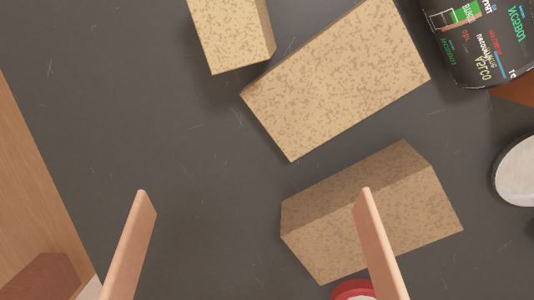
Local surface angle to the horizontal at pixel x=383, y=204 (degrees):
0 deg
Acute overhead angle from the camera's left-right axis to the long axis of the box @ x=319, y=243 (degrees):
34 deg
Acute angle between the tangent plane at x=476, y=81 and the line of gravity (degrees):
34 deg
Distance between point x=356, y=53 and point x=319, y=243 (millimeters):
204 mm
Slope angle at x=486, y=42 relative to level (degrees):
28 deg
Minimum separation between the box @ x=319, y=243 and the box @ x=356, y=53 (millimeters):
59 mm
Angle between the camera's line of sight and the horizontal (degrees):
66 deg
